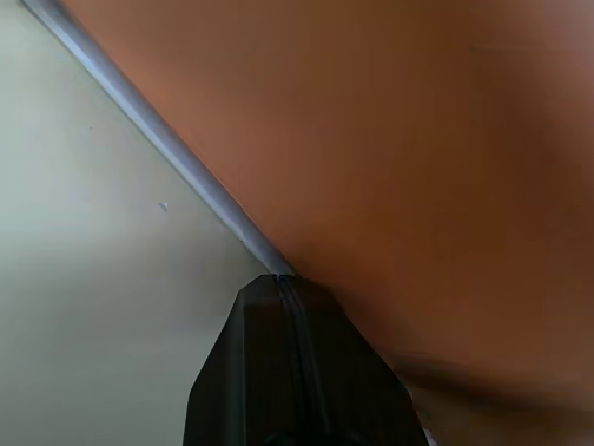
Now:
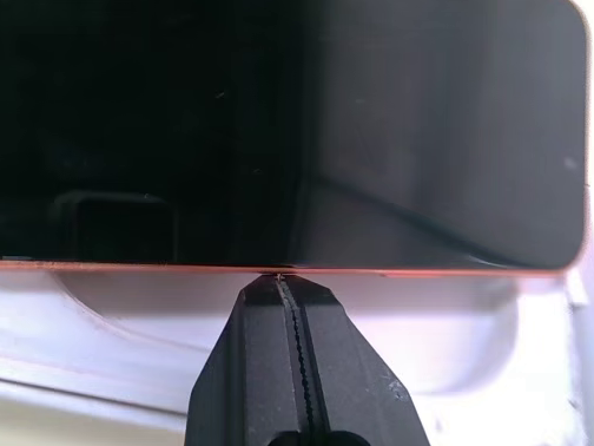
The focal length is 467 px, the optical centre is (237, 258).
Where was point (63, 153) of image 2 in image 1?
out of view
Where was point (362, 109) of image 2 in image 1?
out of view
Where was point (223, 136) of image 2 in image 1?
out of view
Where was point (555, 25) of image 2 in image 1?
out of view
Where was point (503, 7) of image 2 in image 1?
out of view
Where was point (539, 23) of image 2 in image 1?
out of view
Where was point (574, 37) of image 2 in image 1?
out of view
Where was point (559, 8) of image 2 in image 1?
out of view
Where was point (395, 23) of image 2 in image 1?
out of view
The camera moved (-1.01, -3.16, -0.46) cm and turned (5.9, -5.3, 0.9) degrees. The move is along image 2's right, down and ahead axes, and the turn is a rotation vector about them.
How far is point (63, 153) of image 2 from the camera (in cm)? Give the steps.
In image 1: out of view, so can't triangulate
Depth ≈ 8.9 cm
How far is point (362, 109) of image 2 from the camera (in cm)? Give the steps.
In image 1: out of view, so can't triangulate
Depth ≈ 10.2 cm
